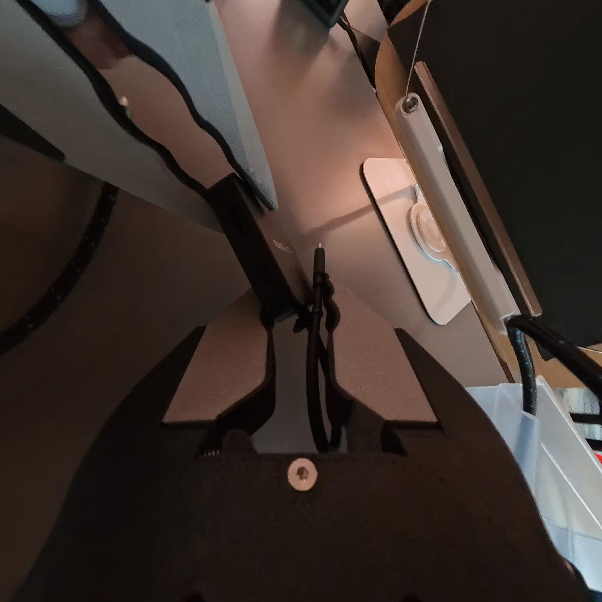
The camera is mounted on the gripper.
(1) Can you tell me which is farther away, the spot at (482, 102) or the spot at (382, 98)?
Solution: The farther one is the spot at (382, 98).
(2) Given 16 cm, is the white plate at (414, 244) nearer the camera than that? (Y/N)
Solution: N
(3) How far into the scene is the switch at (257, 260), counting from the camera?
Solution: Depth: 9.3 cm.
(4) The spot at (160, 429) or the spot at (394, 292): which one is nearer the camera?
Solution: The nearer one is the spot at (160, 429).
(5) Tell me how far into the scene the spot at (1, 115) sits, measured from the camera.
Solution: About 7.3 cm.
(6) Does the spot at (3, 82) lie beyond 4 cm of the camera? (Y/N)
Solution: Y
